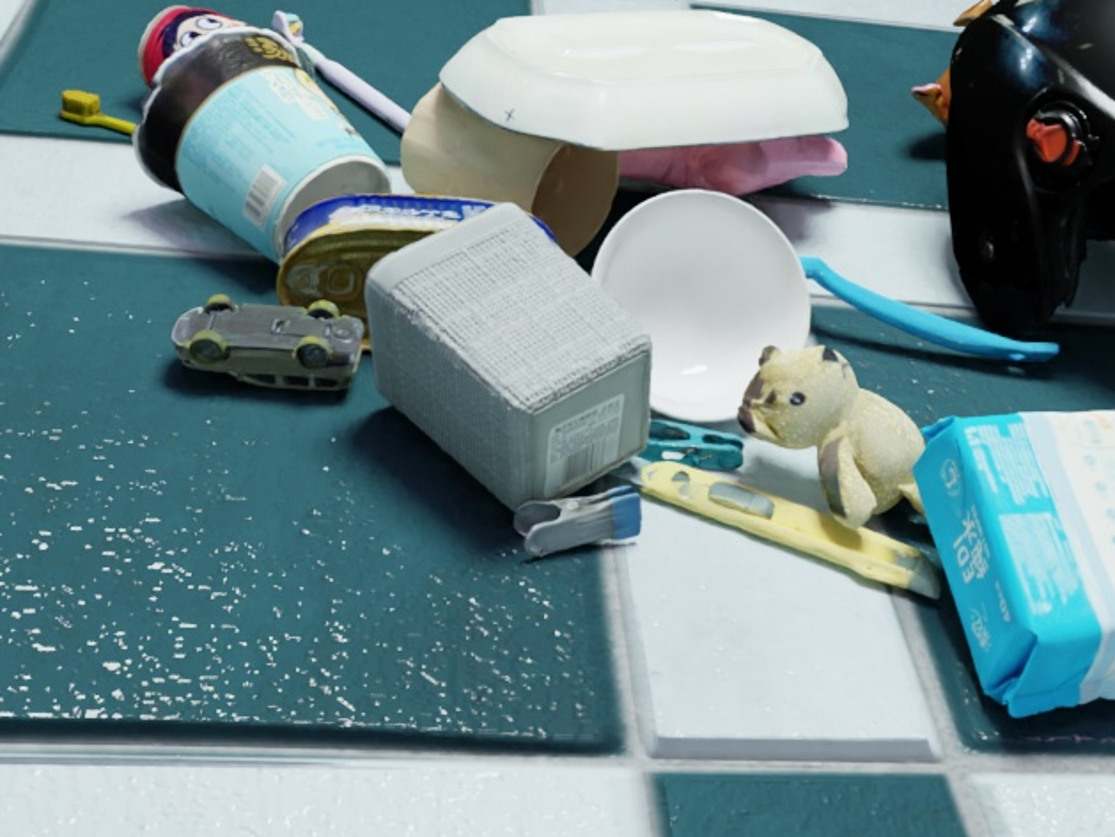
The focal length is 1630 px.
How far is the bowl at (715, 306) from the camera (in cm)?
84.7
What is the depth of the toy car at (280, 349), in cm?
80.0
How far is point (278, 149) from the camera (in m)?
0.85
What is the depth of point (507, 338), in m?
0.71
